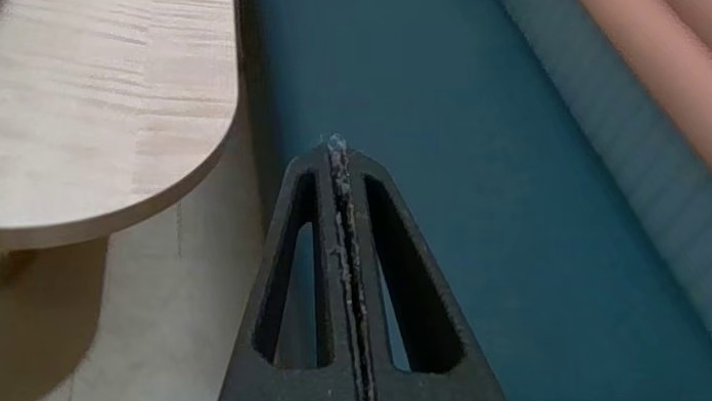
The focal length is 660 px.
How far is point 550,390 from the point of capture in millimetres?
748

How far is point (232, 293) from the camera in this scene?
1230 mm

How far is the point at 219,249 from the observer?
4.221ft

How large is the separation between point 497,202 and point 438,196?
0.085m

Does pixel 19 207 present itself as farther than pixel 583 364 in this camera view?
No

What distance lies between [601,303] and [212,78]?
601mm

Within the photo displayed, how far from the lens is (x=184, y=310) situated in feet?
3.857

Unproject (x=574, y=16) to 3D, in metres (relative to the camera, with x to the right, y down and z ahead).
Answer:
(0.352, -0.302, 1.133)

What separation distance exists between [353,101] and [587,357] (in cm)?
47.1

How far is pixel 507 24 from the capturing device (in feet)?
4.149

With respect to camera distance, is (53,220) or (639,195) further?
(639,195)

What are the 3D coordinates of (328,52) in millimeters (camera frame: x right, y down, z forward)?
(-48, -238, 1067)

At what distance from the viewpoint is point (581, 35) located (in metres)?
1.119

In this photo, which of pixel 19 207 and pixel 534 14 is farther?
pixel 534 14

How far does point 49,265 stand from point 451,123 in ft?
2.455

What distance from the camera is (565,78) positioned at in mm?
1160

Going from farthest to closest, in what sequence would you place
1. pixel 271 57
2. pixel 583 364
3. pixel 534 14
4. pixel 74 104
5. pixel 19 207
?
1. pixel 534 14
2. pixel 271 57
3. pixel 583 364
4. pixel 74 104
5. pixel 19 207

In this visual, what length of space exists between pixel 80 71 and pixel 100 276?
80.6 cm

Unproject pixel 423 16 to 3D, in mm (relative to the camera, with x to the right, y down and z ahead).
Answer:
(114, -330, 1209)

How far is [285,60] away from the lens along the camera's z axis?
3.419 feet

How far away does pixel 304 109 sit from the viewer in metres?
0.964

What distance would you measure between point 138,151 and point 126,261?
881mm

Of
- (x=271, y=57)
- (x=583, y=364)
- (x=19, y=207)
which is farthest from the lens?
(x=271, y=57)
